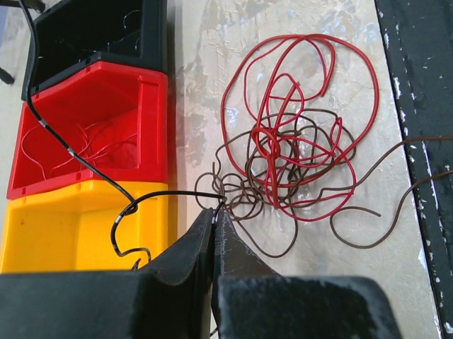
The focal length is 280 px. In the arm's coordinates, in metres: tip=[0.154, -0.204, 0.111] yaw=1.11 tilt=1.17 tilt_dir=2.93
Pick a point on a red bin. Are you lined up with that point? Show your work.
Red bin: pixel (107, 109)
Where the gripper would land if it went straight down: (278, 227)
Gap right in the picture ≈ -0.204 m
Gap up in the picture ≈ 0.147 m
Picture right, in the arm's axes = (cos(yaw), sin(yaw)) = (cos(1.11), sin(1.11)) = (0.445, 0.896)
Picture up, in the arm's axes = (-sin(yaw), cos(yaw)) = (-0.896, 0.445)
Move = gap right × picture right + gap up × picture up = -0.204 × (0.445, 0.896) + 0.147 × (-0.896, 0.445) = (-0.222, -0.117) m
Target = tip + move = (0.154, -0.204) + (-0.222, -0.117) = (-0.068, -0.321) m
Distance to move = √((-0.222)² + (-0.117)²) = 0.251 m
Lined up (within 0.02 m)? 0.251 ≥ 0.02, so no
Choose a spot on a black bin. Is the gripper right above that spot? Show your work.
Black bin: pixel (81, 32)
Where the gripper would land if it went straight down: (278, 227)
Gap right in the picture ≈ -0.247 m
Gap up in the picture ≈ 0.264 m
Picture right, in the arm's axes = (cos(yaw), sin(yaw)) = (cos(1.11), sin(1.11)) = (0.445, 0.896)
Picture up, in the arm's axes = (-sin(yaw), cos(yaw)) = (-0.896, 0.445)
Move = gap right × picture right + gap up × picture up = -0.247 × (0.445, 0.896) + 0.264 × (-0.896, 0.445) = (-0.346, -0.104) m
Target = tip + move = (0.154, -0.204) + (-0.346, -0.104) = (-0.192, -0.308) m
Distance to move = √((-0.346)² + (-0.104)²) = 0.361 m
Lined up (within 0.02 m)? 0.361 ≥ 0.02, so no
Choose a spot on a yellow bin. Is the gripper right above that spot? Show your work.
Yellow bin: pixel (57, 229)
Where the gripper would land if it went straight down: (278, 227)
Gap right in the picture ≈ -0.264 m
Gap up in the picture ≈ 0.002 m
Picture right, in the arm's axes = (cos(yaw), sin(yaw)) = (cos(1.11), sin(1.11)) = (0.445, 0.896)
Picture up, in the arm's axes = (-sin(yaw), cos(yaw)) = (-0.896, 0.445)
Move = gap right × picture right + gap up × picture up = -0.264 × (0.445, 0.896) + 0.002 × (-0.896, 0.445) = (-0.119, -0.236) m
Target = tip + move = (0.154, -0.204) + (-0.119, -0.236) = (0.035, -0.440) m
Distance to move = √((-0.119)² + (-0.236)²) = 0.264 m
Lined up (within 0.02 m)? 0.264 ≥ 0.02, so no
